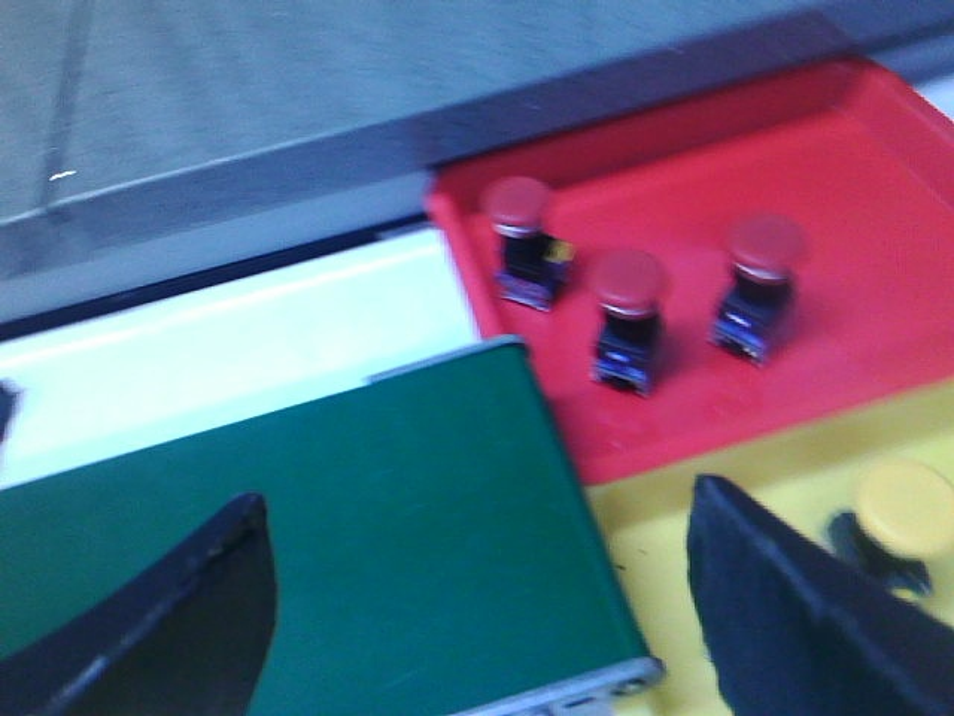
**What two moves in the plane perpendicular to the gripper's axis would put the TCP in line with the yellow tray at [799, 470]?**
6.0 inches to the right and 4.4 inches down.

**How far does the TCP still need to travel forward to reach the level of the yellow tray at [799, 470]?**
8.5 inches.

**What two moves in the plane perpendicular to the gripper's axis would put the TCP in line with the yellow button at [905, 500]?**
6.1 inches to the right and 3.1 inches down.

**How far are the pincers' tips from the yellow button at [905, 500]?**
8.7 inches.

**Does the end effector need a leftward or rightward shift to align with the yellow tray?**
Right.

